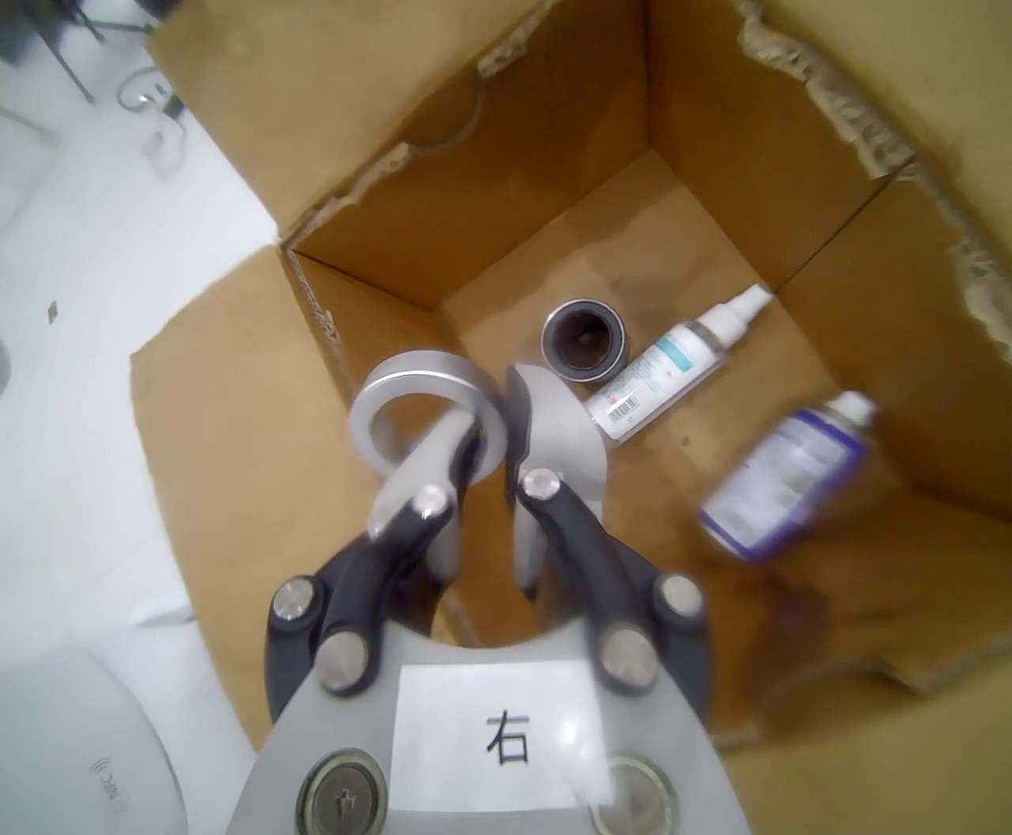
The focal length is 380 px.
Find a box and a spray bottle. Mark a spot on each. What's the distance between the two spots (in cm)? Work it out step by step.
Box: at (749, 159), depth ≈ 18.2 cm
Spray bottle: at (668, 367), depth ≈ 24.2 cm
Gap in the image plane ≈ 10.2 cm
Depth gap = 24.2 − 18.2 = 6.0 cm
Total distance = √(gap in the image plane² + depth gap²) = √(10.2² + 6.0²) = 11.8 cm
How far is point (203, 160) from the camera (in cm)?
164.9
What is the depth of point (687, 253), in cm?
26.8
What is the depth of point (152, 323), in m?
1.721
